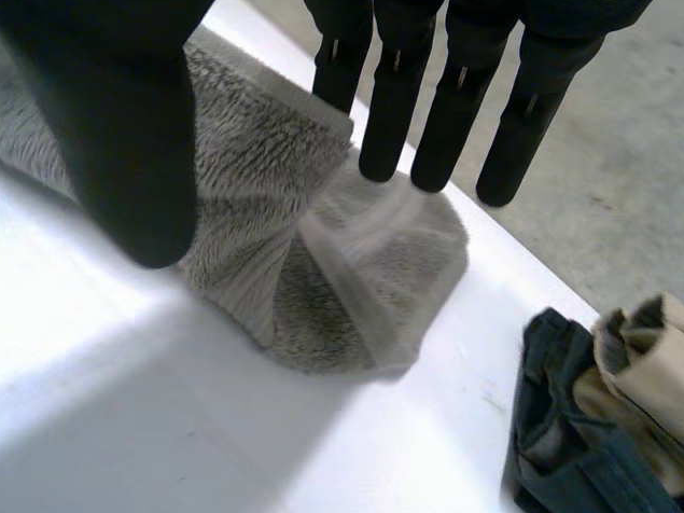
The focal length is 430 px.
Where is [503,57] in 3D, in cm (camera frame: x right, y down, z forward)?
(21.6, -26.6, 56.4)

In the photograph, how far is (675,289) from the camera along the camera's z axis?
21.31 inches

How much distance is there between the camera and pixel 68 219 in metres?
0.181

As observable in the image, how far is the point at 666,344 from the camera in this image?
18.5 centimetres

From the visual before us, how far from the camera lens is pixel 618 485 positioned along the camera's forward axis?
0.175m

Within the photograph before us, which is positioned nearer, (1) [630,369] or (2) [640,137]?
(1) [630,369]

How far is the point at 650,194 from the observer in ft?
1.728

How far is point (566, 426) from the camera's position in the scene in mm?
224

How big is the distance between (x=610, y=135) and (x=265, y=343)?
0.537 meters

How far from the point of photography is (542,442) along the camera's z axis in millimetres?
226

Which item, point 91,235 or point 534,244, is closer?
point 91,235

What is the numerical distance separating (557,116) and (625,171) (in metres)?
0.109

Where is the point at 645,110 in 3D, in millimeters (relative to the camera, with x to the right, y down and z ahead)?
(365, -175, 506)

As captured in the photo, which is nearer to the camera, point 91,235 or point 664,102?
point 91,235

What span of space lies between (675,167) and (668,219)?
0.207 feet

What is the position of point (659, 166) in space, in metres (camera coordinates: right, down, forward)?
(0.387, -0.110, 0.514)

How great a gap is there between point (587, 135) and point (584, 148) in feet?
0.053

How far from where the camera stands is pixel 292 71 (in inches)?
24.10

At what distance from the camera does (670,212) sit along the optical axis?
0.522 m

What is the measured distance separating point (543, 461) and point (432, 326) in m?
0.104

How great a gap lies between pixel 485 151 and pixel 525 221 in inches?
4.53
